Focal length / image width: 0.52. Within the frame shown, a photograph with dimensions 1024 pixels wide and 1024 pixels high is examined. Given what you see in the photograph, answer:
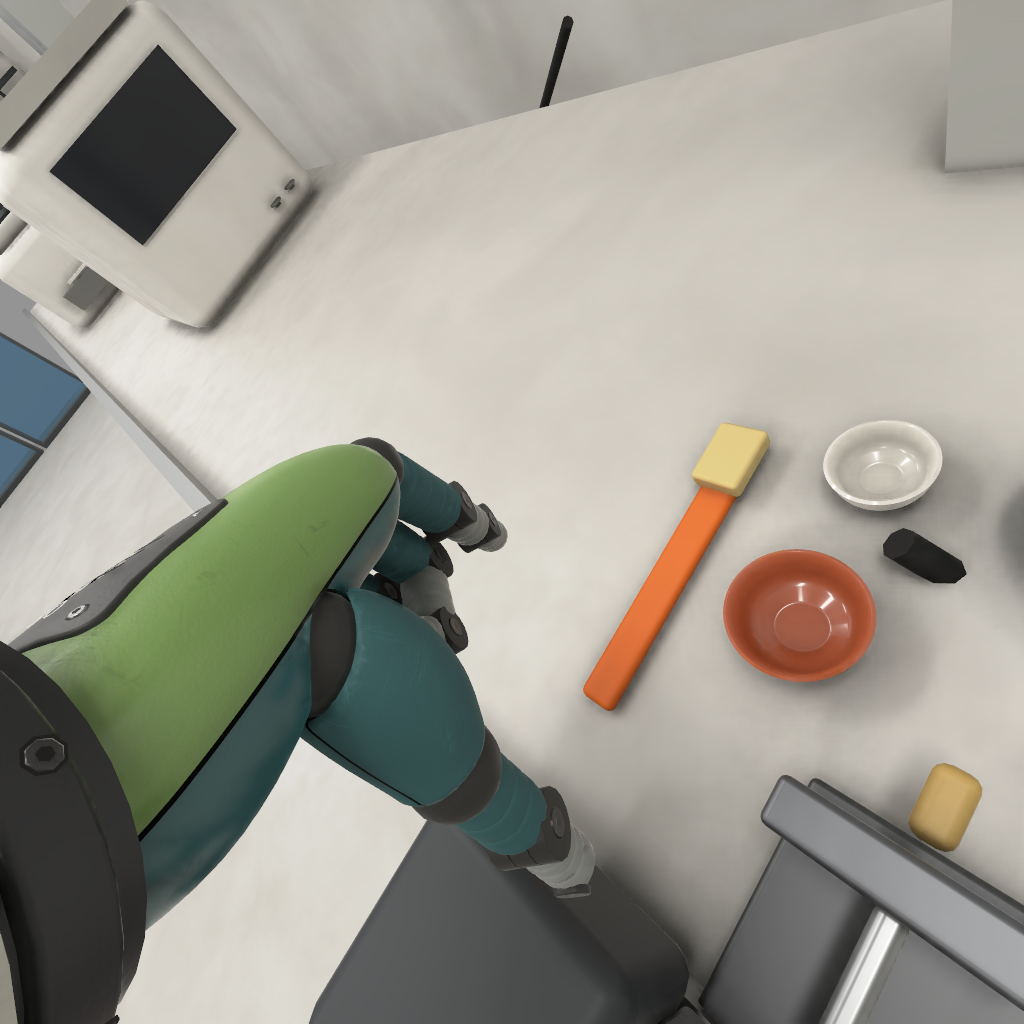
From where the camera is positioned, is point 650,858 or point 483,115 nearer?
point 650,858

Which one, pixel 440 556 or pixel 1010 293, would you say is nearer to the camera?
pixel 440 556

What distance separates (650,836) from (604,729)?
0.245ft

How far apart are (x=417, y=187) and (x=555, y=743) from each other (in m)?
1.11

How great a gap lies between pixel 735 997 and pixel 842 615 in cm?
22.0

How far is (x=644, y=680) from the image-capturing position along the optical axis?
415 mm

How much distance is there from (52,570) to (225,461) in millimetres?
4017

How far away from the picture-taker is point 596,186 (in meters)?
0.76

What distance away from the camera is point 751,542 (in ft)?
1.38

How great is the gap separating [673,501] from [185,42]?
152.7 centimetres

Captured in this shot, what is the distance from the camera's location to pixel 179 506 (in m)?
3.23

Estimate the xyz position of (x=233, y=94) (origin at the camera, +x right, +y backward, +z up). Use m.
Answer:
(-0.657, -1.298, 0.985)

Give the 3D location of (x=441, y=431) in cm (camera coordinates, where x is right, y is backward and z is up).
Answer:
(-8.9, -69.6, 10.2)

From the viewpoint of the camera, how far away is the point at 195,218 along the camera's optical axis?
1317 mm

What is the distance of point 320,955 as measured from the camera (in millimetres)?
1426

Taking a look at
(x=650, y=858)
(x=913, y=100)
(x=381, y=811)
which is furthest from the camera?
(x=381, y=811)

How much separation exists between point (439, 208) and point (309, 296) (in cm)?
34.8

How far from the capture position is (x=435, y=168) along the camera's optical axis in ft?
3.66

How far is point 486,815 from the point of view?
121 millimetres

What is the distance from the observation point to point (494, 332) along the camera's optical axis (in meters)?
0.73

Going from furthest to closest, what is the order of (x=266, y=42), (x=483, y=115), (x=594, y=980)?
(x=266, y=42) → (x=483, y=115) → (x=594, y=980)

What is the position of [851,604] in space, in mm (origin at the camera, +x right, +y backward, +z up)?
(216, -350, -59)

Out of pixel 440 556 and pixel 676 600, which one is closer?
pixel 440 556
